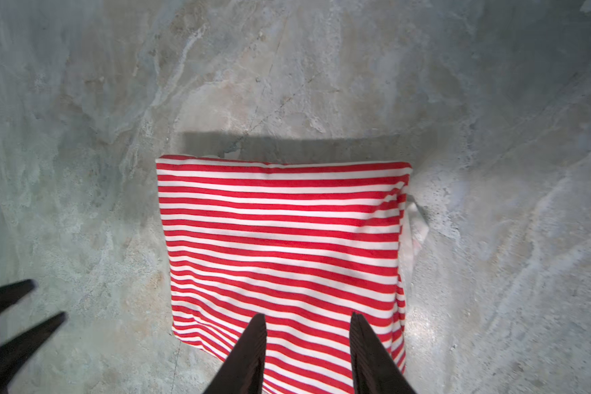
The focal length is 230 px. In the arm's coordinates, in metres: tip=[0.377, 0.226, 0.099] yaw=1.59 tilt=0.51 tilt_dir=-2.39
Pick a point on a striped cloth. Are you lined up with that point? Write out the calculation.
Striped cloth: pixel (282, 236)
Spot straight below the gripper: (338, 264)
Offset right in the image ~ -0.043 m
Offset up in the image ~ 0.015 m
Image right, in the arm's axes = (cos(yaw), sin(yaw)) = (cos(1.59), sin(1.59)) = (-0.019, 1.000)
Image up, in the arm's axes = (-sin(yaw), cos(yaw)) = (-1.000, -0.019)
Move = offset right * image right + offset up * image up = -0.043 * (-0.019, 1.000) + 0.015 * (-1.000, -0.019) = (-0.014, -0.043) m
Goal = tip + move = (0.377, 0.226) + (-0.014, -0.043) = (0.363, 0.183) m
Distance to move = sqrt((-0.014)**2 + (-0.043)**2) = 0.045 m
Lined up (within 0.02 m)? 0.045 >= 0.02, so no
